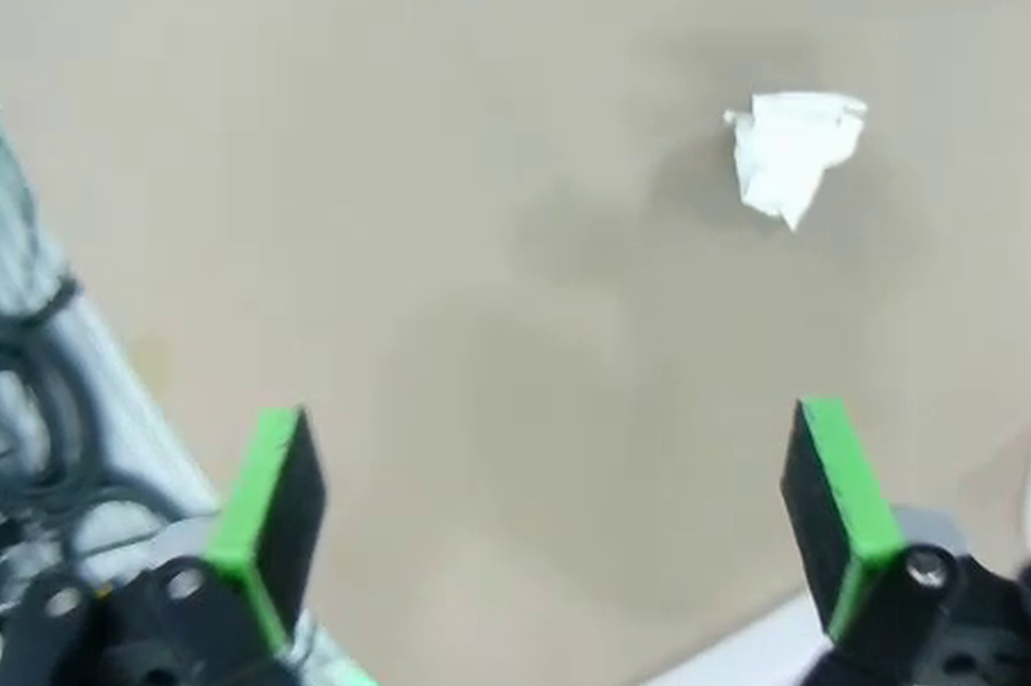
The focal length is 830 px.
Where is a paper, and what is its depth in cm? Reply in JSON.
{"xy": [794, 136], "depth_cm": 40.1}
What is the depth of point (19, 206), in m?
0.607
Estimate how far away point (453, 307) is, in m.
0.434
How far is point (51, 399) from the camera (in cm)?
61.4
